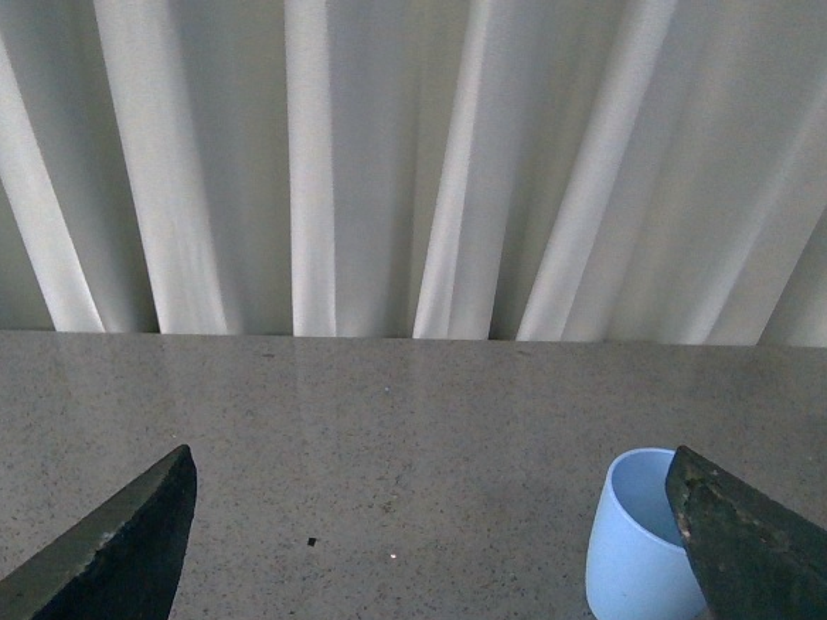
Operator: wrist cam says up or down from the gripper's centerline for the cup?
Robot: down
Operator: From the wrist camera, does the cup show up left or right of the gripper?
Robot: right
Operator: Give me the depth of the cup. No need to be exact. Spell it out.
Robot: three hundred seven millimetres
